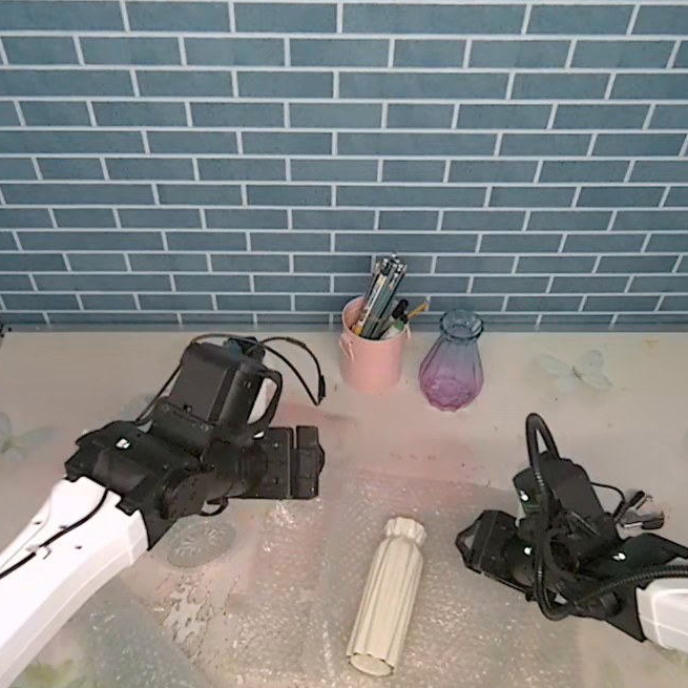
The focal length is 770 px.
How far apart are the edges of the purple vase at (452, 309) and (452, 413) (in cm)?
15.1
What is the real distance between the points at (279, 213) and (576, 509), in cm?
63.1
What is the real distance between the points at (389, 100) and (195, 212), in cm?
31.7
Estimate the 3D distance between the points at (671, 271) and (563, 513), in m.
0.677
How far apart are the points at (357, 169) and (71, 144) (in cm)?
38.1
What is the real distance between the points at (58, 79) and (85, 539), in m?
0.690
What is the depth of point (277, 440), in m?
0.693
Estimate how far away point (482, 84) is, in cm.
95.9
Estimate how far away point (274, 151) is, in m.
1.031
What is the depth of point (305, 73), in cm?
94.2
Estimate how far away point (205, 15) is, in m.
0.891
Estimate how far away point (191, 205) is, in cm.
109.1
